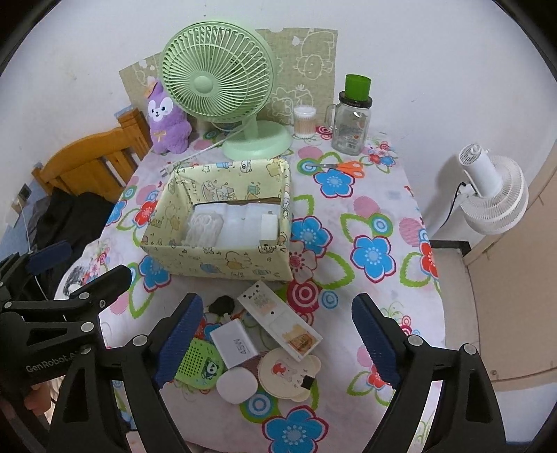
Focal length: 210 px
**Judging by depth only, is the black key at pixel 223,302 nearer to the viewer than the yellow patterned box at pixel 223,260?**
no

**What's the depth to the long white card at pixel 279,322 (cm)? A rough figure will do.**
26 cm

**Ranking the flowered tablecloth at pixel 376,209 and point 319,141 by distance from the camera, which comes out farther?**
point 319,141

**Could you work out the distance between the long white card at pixel 279,322 and the green desk fan at pixel 223,87 (cm)? A rough figure will do.**
35 cm

**Say whether point 435,248 sits closer to the lens than the white adapter at pixel 235,343 does.**
no

**the depth at the green desk fan at pixel 223,87 (cm)? A rough figure will do.**
27 cm

